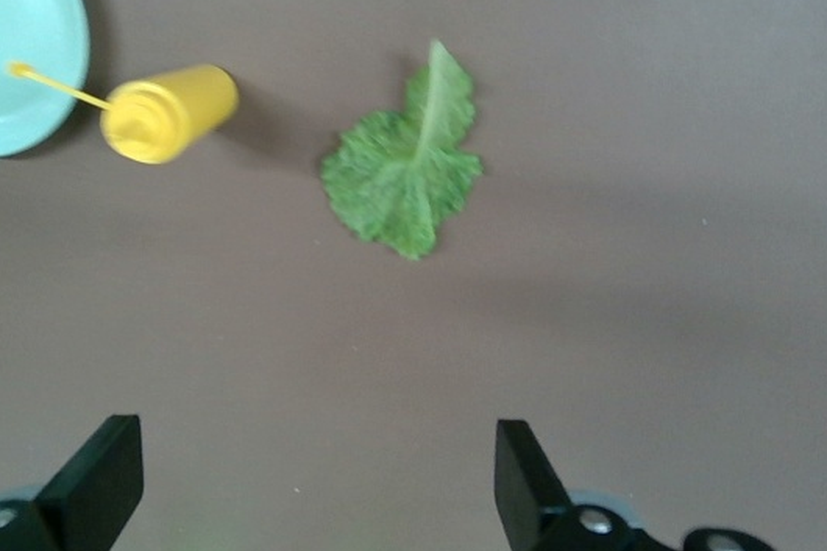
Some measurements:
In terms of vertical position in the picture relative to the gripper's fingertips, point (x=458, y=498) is further down.
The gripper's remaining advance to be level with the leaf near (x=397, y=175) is 32.3 centimeters.
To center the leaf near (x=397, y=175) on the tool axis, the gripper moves 4.0 centimeters to the right and 5.3 centimeters up.
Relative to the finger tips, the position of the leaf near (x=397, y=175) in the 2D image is higher.
